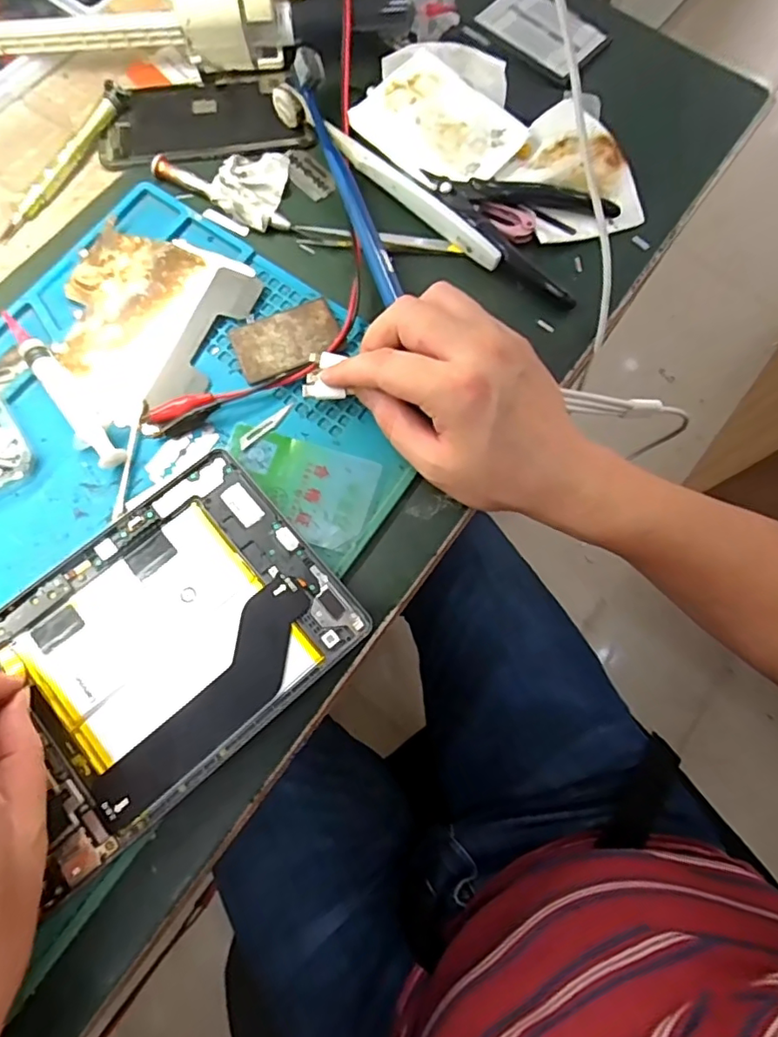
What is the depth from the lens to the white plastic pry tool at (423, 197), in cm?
35.3
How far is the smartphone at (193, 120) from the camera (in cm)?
37.7
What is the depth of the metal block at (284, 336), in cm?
33.1
